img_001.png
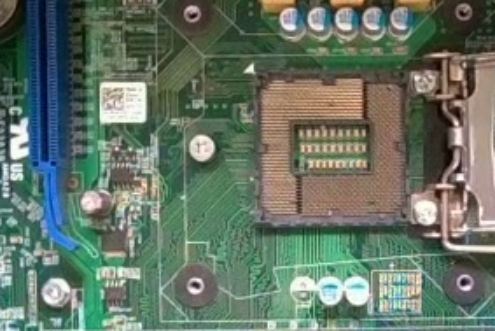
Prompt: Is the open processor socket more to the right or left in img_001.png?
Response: right

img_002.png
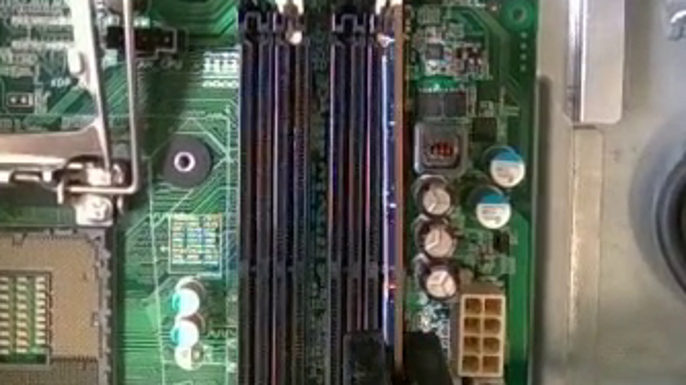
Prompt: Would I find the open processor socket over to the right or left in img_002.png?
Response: left

